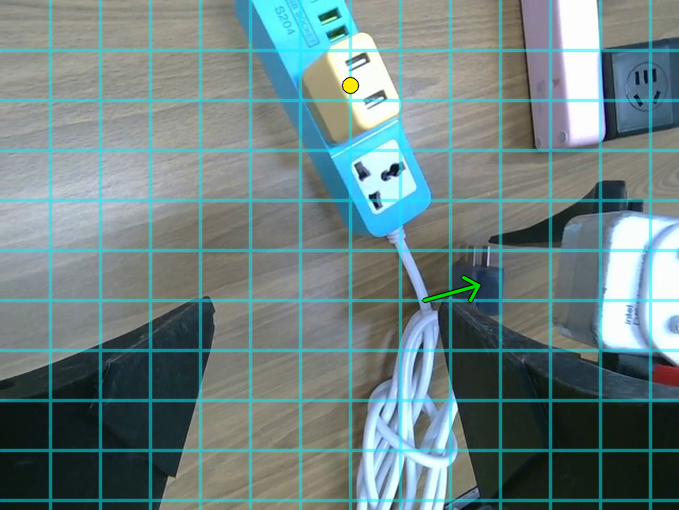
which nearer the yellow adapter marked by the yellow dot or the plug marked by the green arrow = The yellow adapter
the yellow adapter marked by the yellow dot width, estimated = 38 mm
